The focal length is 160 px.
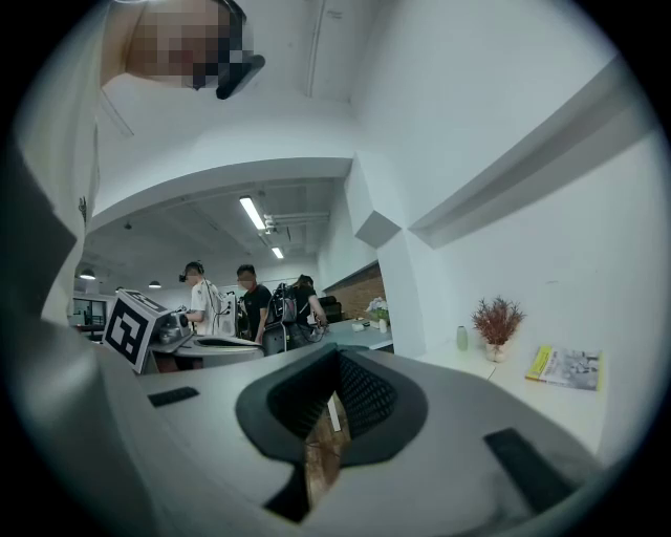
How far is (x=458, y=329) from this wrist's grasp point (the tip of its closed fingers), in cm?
84.8

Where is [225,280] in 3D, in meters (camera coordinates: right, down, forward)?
(-3.367, 0.419, 4.261)

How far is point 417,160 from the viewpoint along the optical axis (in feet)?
2.17

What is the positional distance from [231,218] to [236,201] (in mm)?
603

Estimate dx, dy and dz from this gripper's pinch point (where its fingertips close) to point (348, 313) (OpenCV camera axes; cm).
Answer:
(24.7, 83.8, 286.3)

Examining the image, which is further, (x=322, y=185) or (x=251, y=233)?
(x=251, y=233)

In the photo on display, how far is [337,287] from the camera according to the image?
365.9 cm

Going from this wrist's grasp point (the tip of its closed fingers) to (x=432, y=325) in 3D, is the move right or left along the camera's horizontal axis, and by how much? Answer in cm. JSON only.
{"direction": "right", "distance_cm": 54.0}

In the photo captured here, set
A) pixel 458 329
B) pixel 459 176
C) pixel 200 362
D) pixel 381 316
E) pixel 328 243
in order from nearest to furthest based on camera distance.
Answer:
pixel 200 362
pixel 459 176
pixel 458 329
pixel 381 316
pixel 328 243

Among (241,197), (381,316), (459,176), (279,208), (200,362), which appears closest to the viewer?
(200,362)

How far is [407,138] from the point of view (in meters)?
0.68

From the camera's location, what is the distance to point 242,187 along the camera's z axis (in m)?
2.07

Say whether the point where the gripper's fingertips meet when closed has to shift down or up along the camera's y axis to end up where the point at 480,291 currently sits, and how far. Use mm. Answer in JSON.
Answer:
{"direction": "down", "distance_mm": 60}

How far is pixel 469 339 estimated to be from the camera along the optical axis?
0.64 m

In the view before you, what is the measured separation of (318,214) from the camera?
2.97 m

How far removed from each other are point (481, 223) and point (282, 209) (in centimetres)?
316.4

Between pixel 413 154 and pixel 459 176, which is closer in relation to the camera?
pixel 459 176

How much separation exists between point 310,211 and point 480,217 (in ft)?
9.99

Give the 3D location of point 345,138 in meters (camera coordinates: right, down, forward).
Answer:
(0.075, -1.030, 1.069)

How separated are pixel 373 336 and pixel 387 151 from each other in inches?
56.07

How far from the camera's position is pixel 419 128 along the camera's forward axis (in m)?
0.57

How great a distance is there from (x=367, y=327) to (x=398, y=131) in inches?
66.35

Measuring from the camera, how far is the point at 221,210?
8.482ft

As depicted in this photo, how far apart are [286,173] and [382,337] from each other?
59.25 inches

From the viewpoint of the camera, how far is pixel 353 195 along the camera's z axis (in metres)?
1.14

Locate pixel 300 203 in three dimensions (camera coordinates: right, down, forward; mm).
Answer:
(-707, -1244, 2966)

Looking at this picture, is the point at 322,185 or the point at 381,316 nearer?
the point at 381,316
